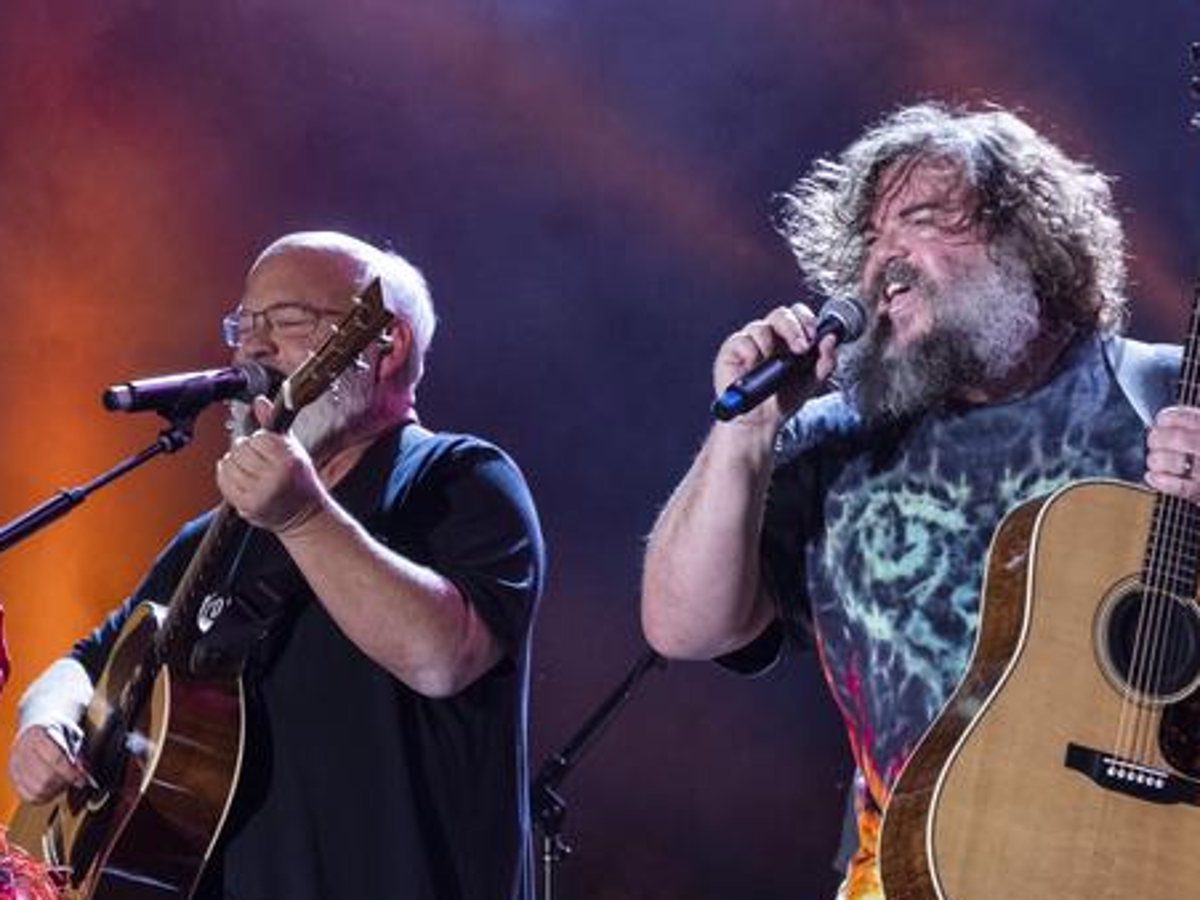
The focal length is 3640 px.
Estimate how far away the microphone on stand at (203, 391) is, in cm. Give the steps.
Edge pixels: (103, 406), (282, 380)
Actual size: about 33.4 cm
Size in the image = sqrt((282 - 103)^2 + (406 - 380)^2) = 181 px
Distance = focal length * actual size / size in the image = 3640 * 33.4 / 181 = 671.7 cm
